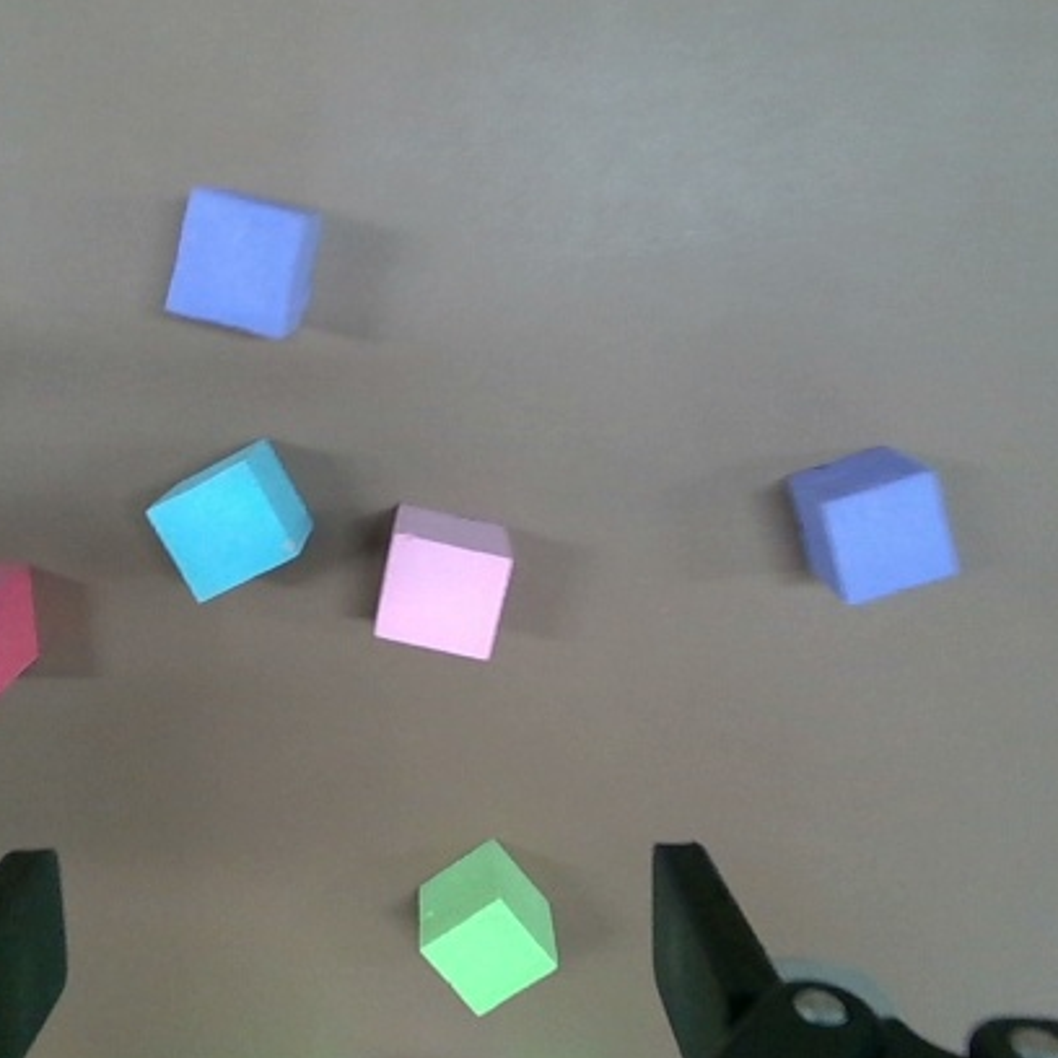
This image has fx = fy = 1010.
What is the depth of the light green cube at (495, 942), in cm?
57.4
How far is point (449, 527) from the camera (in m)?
0.554
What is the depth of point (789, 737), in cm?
60.8
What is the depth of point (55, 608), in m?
0.602
